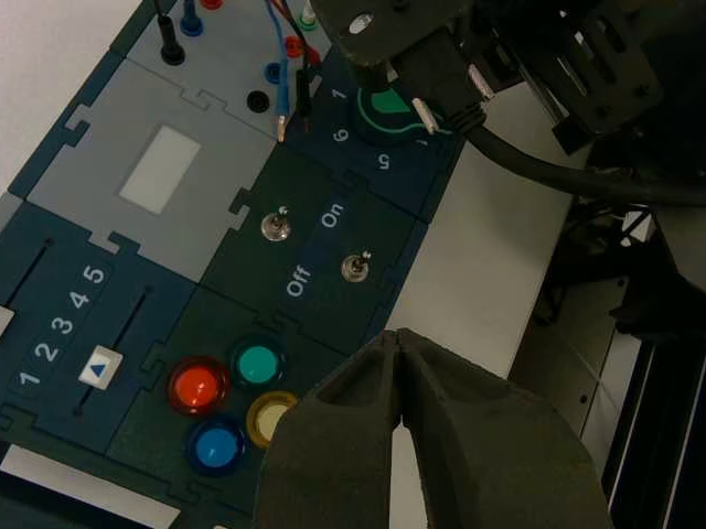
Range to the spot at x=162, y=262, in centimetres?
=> roughly 27cm
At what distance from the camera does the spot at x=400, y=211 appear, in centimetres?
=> roughly 31cm
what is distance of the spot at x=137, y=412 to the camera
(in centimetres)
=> roughly 25cm
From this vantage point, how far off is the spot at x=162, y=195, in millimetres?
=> roughly 274mm
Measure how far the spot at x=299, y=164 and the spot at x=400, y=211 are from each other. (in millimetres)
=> roughly 70mm
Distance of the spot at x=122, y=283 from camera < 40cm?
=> yes
